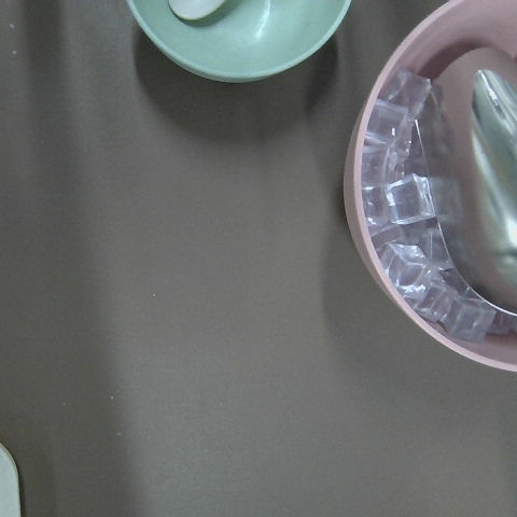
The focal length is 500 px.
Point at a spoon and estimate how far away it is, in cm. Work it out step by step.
Pixel: (484, 155)
Edge pixels: (481, 49), (481, 296)
Apparent span = 296 - 49 = 247 px
Actual span: about 13.8 cm
Distance = focal length * actual span / apparent span = 500 * 13.8 / 247 = 27.9 cm
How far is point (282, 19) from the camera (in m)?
0.325
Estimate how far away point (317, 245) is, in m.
0.340
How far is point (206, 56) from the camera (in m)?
0.318
